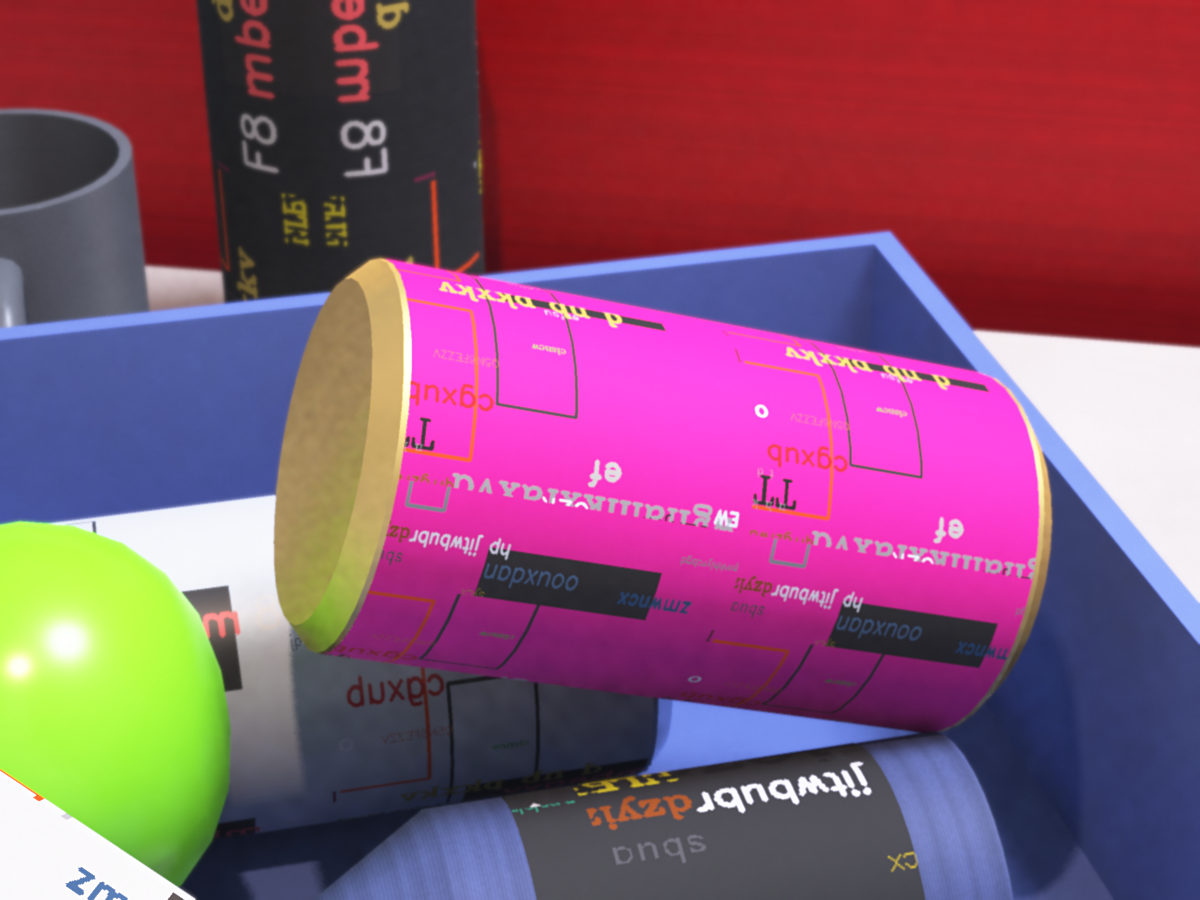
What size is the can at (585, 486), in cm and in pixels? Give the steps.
Actual size ≈ 13.3 cm
Edges: (282, 447), (1049, 548)
Apparent size = √((1049 - 282)² + (548 - 447)²) = 774 px
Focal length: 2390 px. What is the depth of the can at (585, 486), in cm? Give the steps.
Depth = focal length × actual size / apparent size = 2390 × 13.3 / 774 = 41.1 cm
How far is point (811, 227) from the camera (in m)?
0.712
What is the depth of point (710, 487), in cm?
38.3
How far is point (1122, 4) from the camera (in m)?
0.662
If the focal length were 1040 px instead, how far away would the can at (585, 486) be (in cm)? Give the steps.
Depth = focal length × actual size / apparent size = 1040 × 13.3 / 774 = 17.9 cm
